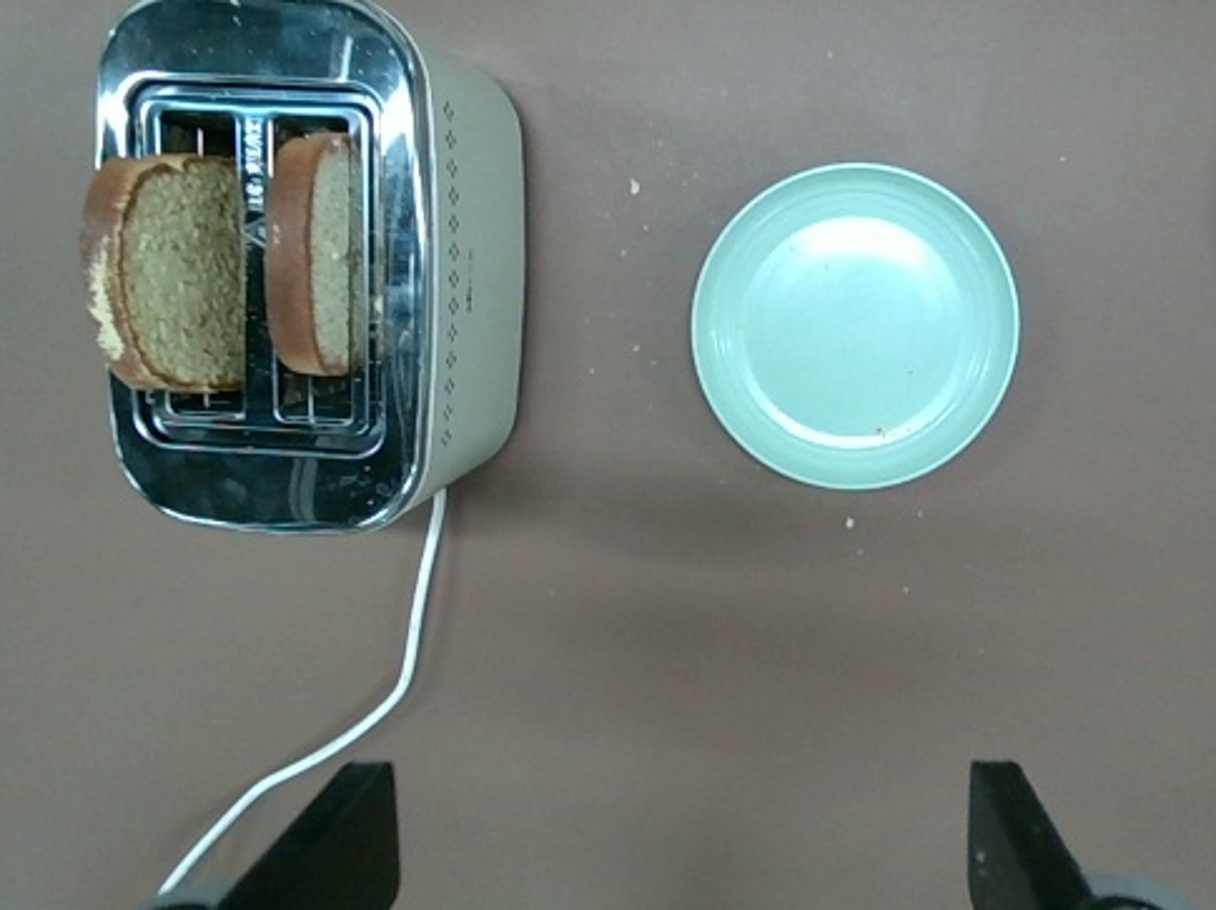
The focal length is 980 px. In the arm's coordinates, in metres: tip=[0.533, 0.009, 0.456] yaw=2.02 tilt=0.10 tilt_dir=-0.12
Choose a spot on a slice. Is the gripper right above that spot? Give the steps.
Slice: pixel (164, 216)
Where the gripper would land: (770, 387)
Error right in the image ≈ -0.252 m
Error up in the image ≈ 0.107 m
Image right, in the arm's axes = (cos(yaw), sin(yaw)) = (cos(2.02), sin(2.02)) = (-0.434, 0.901)
Image up, in the arm's axes = (-sin(yaw), cos(yaw)) = (-0.901, -0.434)
Move = error right × image right + error up × image up = -0.252 × (-0.434, 0.901) + 0.107 × (-0.901, -0.434) = (0.013, -0.273) m
New position = tip + move = (0.533, 0.009) + (0.013, -0.273) = (0.546, -0.264) m
Distance to move = √(0.013² + (-0.273)²) = 0.273 m
Lined up (within 0.02 m)? 0.273 ≥ 0.02, so no
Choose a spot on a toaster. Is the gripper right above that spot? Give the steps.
Toaster: pixel (256, 63)
Where the gripper would land: (770, 387)
Error right in the image ≈ -0.216 m
Error up in the image ≈ 0.173 m
Image right, in the arm's axes = (cos(yaw), sin(yaw)) = (cos(2.02), sin(2.02)) = (-0.434, 0.901)
Image up, in the arm's axes = (-sin(yaw), cos(yaw)) = (-0.901, -0.434)
Move = error right × image right + error up × image up = -0.216 × (-0.434, 0.901) + 0.173 × (-0.901, -0.434) = (-0.062, -0.270) m
New position = tip + move = (0.533, 0.009) + (-0.062, -0.270) = (0.471, -0.261) m
Distance to move = √((-0.062)² + (-0.270)²) = 0.277 m
Lined up (within 0.02 m)? 0.277 ≥ 0.02, so no
